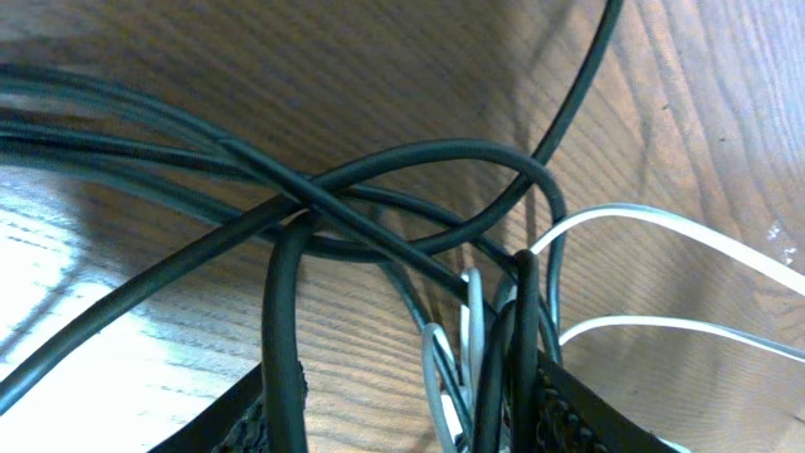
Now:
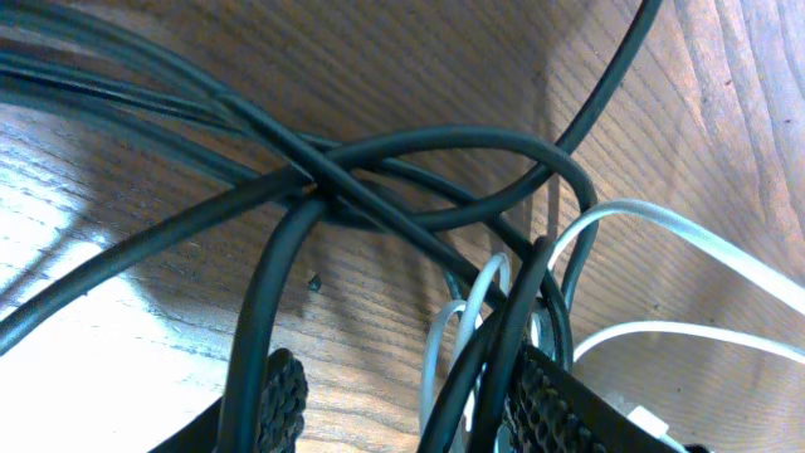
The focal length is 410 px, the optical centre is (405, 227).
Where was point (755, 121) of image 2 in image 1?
[692, 141]
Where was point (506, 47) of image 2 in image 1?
[451, 84]
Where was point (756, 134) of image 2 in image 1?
[694, 152]
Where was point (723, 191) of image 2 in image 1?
[667, 205]
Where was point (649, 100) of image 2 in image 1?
[591, 126]
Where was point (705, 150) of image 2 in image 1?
[647, 169]
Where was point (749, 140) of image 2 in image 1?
[687, 158]
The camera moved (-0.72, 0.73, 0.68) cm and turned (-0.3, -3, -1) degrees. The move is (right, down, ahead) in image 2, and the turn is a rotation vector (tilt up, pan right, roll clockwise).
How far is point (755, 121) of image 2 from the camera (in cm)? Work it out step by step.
Same point in image 1: (692, 141)
Lens distortion: small
Corrected for the turn = (692, 141) rotated by (0.3, 3, 1) degrees = (727, 141)
Disparity in x = 727 - 755 = -28 px
Pixels from centre = 727 - 405 = 322 px
Depth = (focal length * move right - pixels from centre * move ahead) / disparity = (410 * (-0.72) - 322 * 0.68) / (-28) = (-295.2 - 218.96) / (-28) = -514.16 / (-28) = 18.4 cm
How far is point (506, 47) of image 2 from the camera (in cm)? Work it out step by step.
Same point in image 1: (451, 84)
Lens distortion: small
Corrected for the turn = (451, 84) rotated by (0.3, 3, 1) degrees = (476, 82)
Disparity in y = 82 - 47 = 35 px
Pixels from centre = 82 - 227 = -145 px
Depth = (focal length * move down - pixels from centre * move ahead) / disparity = (410 * 0.73 - (-145) * 0.68) / 35 = (299.3 - (-98.6)) / 35 = 397.9 / 35 = 11.4 cm
